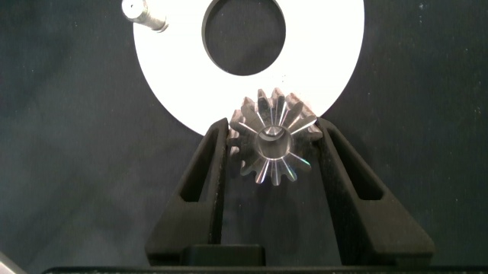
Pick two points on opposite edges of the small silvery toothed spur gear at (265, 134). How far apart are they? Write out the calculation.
Actual span ≈ 3.5 cm
Edges: (230, 122), (304, 149)
Span in the image = √((304 − 230)² + (149 − 122)²) = 79 px
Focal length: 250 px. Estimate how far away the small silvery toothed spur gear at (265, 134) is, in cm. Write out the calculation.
Depth = focal length × actual span / span in the image = 250 × 3.5 / 79 = 11.1 cm
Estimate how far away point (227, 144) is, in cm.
11.3
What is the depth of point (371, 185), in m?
0.083
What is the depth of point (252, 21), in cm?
15.1
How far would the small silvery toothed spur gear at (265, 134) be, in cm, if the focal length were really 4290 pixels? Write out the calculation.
Depth = focal length × actual span / span in the image = 4290 × 3.5 / 79 = 190.1 cm
